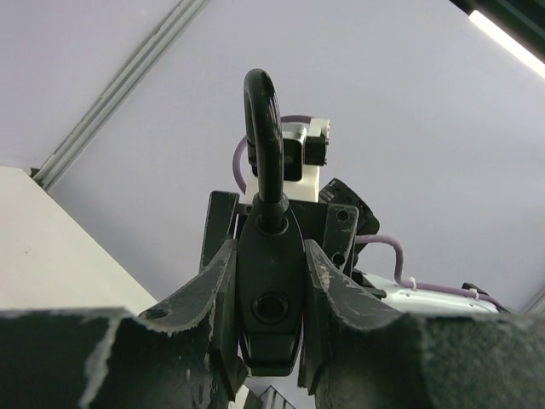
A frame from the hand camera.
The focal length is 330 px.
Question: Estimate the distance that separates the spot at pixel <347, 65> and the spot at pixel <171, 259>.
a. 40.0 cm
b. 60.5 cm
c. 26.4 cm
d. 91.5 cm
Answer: b

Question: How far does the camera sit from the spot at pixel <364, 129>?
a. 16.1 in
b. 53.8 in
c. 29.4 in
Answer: c

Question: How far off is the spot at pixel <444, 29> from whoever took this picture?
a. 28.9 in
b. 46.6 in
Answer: a

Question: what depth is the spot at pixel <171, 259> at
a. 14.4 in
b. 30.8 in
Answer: b

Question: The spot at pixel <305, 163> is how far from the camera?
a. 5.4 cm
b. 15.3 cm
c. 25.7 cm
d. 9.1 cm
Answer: c

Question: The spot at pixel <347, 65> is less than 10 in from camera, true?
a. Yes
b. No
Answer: b

